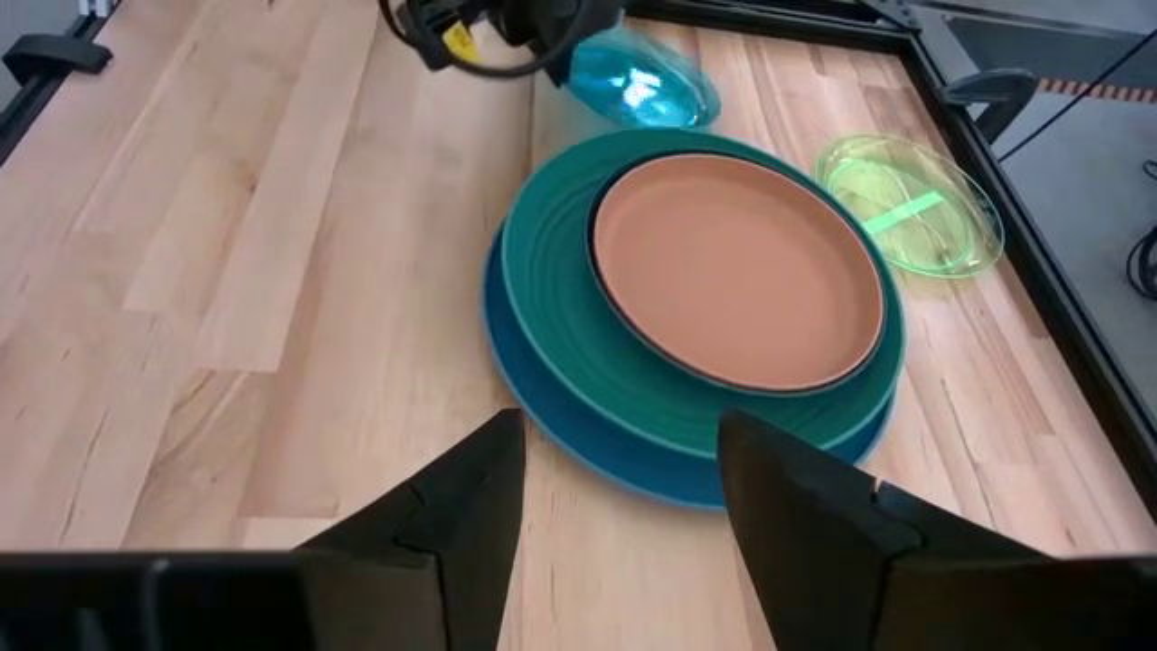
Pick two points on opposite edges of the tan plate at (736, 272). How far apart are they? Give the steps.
Physical span ≈ 18.2 cm
Edge pixels: (604, 199), (871, 347)
Span in pixels = √((871 − 604)² + (347 − 199)²) = 305 px
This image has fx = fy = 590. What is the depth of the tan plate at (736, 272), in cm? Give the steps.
Distance from the camera = focal length × physical span / span in pixels = 590 × 18.2 / 305 = 35.2 cm
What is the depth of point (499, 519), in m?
0.080
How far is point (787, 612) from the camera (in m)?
0.081
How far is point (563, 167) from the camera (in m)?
0.385
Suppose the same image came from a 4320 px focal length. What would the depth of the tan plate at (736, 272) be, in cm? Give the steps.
Distance from the camera = focal length × physical span / span in pixels = 4320 × 18.2 / 305 = 257.8 cm
